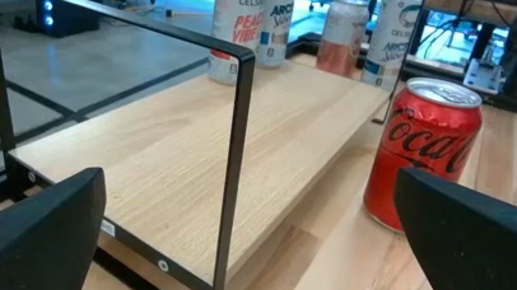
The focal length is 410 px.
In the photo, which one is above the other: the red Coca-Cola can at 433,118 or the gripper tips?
the red Coca-Cola can at 433,118

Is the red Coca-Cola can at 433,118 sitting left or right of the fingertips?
right

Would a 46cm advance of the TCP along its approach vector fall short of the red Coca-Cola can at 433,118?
nope

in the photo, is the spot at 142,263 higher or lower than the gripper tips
lower

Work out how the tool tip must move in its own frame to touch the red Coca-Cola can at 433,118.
15.7cm to the right, 5.3cm down, 19.6cm forward

